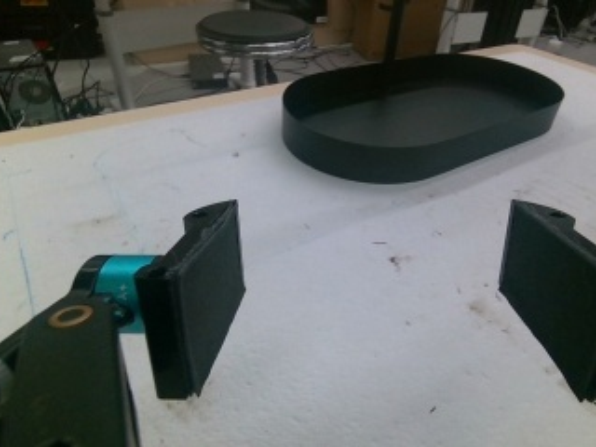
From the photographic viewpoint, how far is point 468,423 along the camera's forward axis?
0.15 m

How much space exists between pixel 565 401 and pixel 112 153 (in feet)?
1.07

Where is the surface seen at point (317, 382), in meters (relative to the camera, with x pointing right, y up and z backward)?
(0.009, -0.068, -0.171)

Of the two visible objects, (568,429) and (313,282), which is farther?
(313,282)

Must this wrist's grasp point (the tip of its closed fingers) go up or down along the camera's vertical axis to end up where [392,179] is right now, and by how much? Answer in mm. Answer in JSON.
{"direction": "up", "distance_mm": 39}

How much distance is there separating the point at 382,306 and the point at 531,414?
79mm

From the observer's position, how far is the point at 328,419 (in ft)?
0.52

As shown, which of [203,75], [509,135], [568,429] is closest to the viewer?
[568,429]

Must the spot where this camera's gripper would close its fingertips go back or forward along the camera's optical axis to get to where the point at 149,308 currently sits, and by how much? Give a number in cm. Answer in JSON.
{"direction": "back", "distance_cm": 3.7}

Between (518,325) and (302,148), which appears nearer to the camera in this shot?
(518,325)

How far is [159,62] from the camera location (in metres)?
2.39

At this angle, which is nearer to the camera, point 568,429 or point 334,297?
point 568,429

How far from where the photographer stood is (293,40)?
1.07 meters

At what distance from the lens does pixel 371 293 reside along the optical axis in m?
0.21

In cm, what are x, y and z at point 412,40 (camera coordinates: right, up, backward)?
(73.7, 117.8, -252.6)

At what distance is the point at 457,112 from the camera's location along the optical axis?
394 millimetres

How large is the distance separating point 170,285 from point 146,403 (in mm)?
118

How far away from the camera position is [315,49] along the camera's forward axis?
2.71m

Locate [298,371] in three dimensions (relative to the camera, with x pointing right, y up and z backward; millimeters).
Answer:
(1, -64, -176)

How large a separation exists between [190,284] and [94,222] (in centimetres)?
20.5

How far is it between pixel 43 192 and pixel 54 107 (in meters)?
1.36

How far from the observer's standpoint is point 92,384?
5.4 centimetres

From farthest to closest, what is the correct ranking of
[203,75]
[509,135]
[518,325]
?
[203,75]
[509,135]
[518,325]

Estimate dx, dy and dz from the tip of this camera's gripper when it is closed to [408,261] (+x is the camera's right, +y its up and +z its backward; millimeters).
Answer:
(43, -15, -116)

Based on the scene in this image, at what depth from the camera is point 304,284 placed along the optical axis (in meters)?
0.21

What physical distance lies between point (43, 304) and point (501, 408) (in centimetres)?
21.5

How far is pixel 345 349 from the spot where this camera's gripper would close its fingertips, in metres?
0.09
